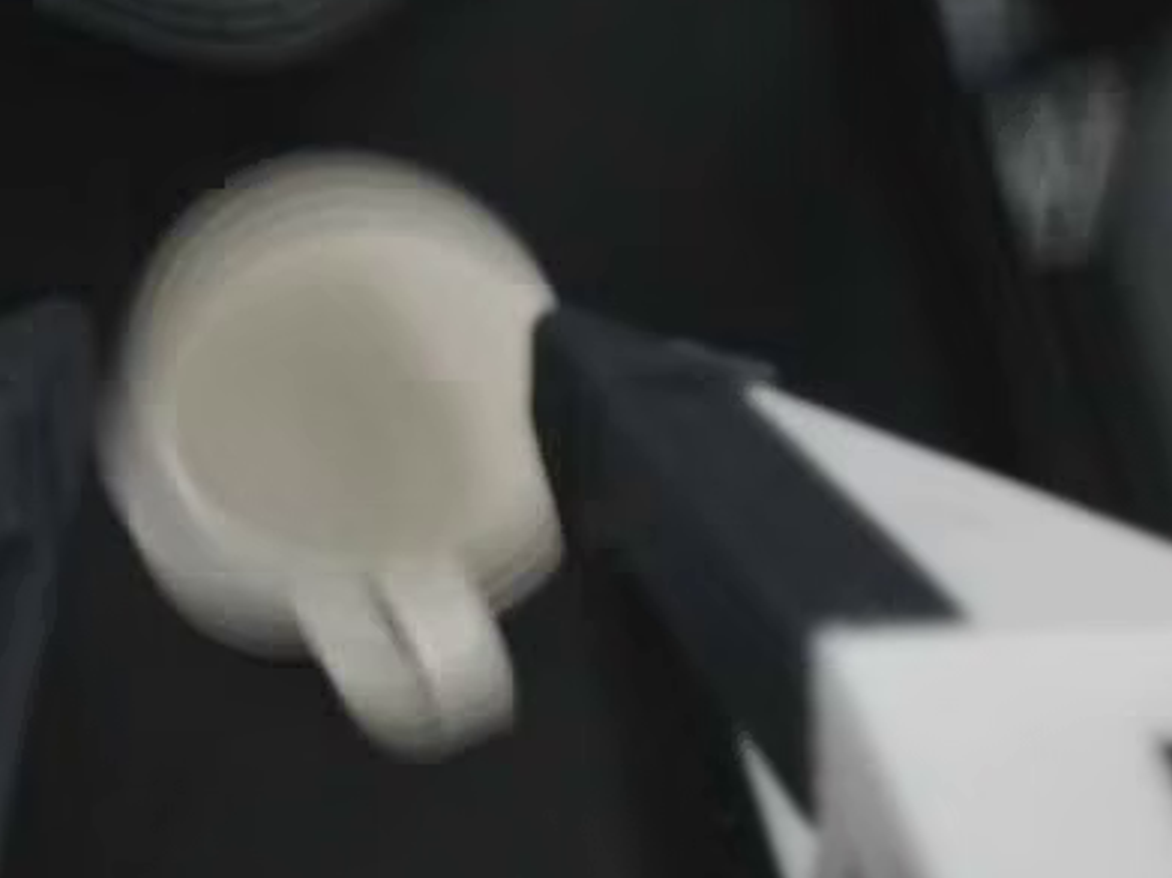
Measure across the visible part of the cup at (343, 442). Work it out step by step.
Actual span ≈ 11.7 cm
Edges: (279, 653), (425, 175)
Apparent span = sqrt((425 - 279)^2 + (653 - 175)^2) = 500 px
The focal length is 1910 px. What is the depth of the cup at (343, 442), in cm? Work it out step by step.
Distance from the camera = focal length * actual span / apparent span = 1910 * 11.7 / 500 = 44.7 cm
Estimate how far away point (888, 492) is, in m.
0.09
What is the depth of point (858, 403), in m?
0.46
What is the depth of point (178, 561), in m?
0.40
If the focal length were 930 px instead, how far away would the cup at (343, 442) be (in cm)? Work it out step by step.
Distance from the camera = focal length * actual span / apparent span = 930 * 11.7 / 500 = 21.8 cm
